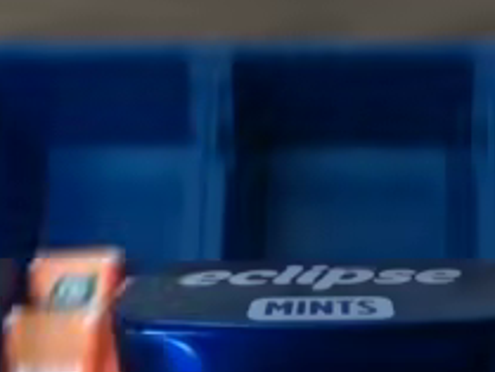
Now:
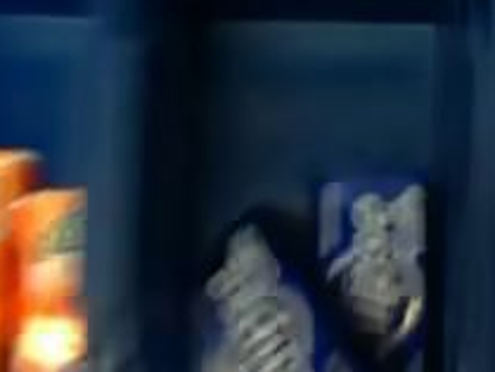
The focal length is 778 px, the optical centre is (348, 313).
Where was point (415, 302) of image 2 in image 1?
hidden
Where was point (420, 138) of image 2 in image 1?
[435, 238]
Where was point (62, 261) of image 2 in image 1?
hidden
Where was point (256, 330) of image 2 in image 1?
out of view
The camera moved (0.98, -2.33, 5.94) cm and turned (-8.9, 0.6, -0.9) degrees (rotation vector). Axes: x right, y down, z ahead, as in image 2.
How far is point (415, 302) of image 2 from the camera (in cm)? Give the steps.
Same point in image 1: hidden, so can't triangulate
Depth ≈ 24.1 cm
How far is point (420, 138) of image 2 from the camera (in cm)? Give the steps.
Same point in image 1: (435, 238)
Lens distortion: small
With the camera's turn undone = (435, 238) rotated by (8.9, -0.6, 0.9) degrees = (431, 115)
Parallax in y = 115 - 138 = -23 px
Pixels from centre = 115 - 313 = -198 px
Depth = (focal length · move down - pixels from centre · move ahead) / parallax = (778 · (-2.33) - (-198) · 5.94) / (-23) = (-1812.74 - (-1176.12)) / (-23) = -636.62 / (-23) = 27.7 cm
